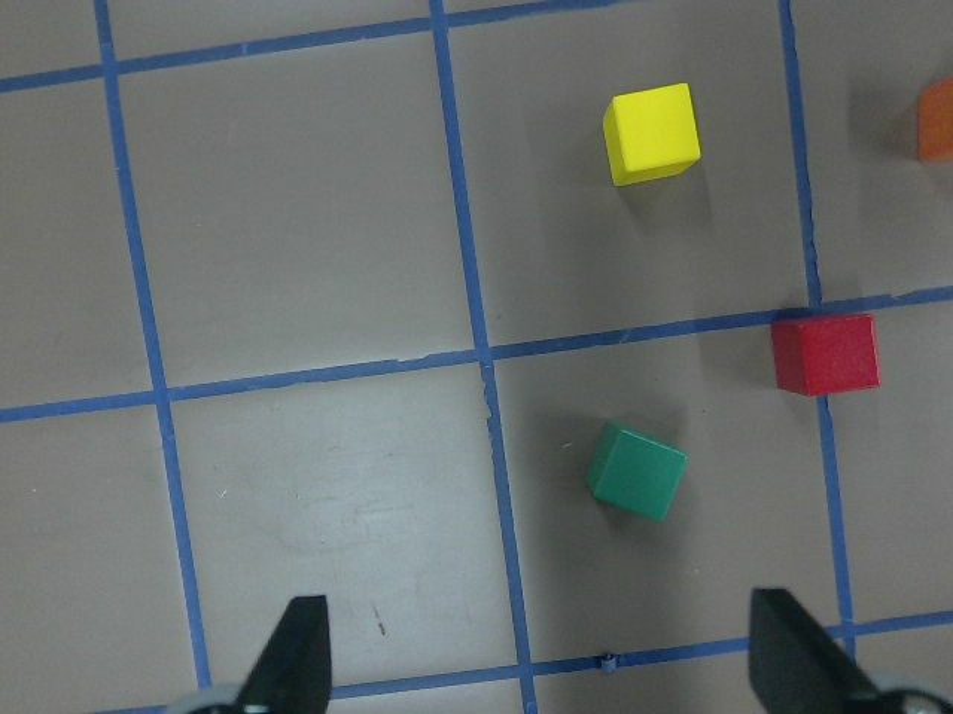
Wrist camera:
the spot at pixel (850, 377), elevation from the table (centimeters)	5.0
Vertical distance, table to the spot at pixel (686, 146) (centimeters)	4.9
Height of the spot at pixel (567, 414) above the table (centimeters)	0.0
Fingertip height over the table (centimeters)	34.3
